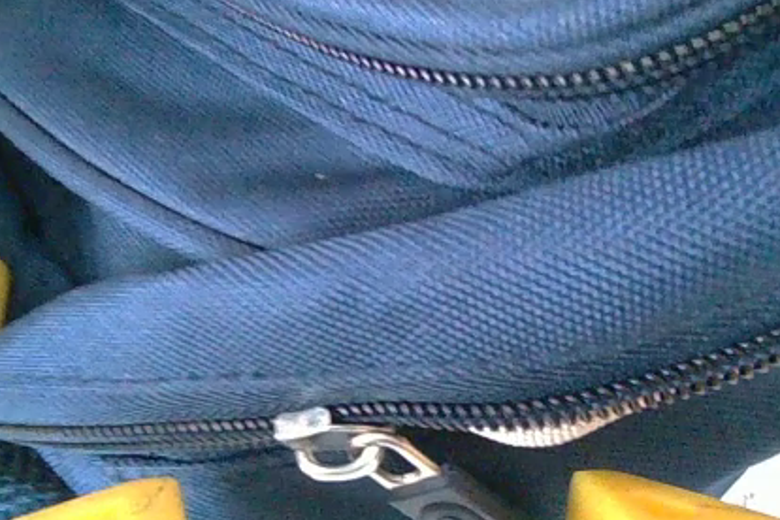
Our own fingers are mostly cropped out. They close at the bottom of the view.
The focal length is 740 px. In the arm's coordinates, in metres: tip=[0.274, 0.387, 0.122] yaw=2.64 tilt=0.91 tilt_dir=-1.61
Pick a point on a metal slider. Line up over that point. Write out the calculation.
Metal slider: at (309, 430)
Where the gripper would land: (376, 509)
Error right in the image ≈ -0.003 m
Error up in the image ≈ 0.010 m
Image right, in the arm's axes = (cos(yaw), sin(yaw)) = (cos(2.64), sin(2.64)) = (-0.877, 0.481)
Image up, in the arm's axes = (-sin(yaw), cos(yaw)) = (-0.481, -0.877)
Move = error right × image right + error up × image up = -0.003 × (-0.877, 0.481) + 0.010 × (-0.481, -0.877) = (-0.002, -0.010) m
Goal = tip + move = (0.274, 0.387) + (-0.002, -0.010) = (0.272, 0.377) m
Length of the move = √((-0.002)² + (-0.010)²) = 0.010 m
Lined up before the move (within 0.02 m)? 0.010 < 0.02, so yes
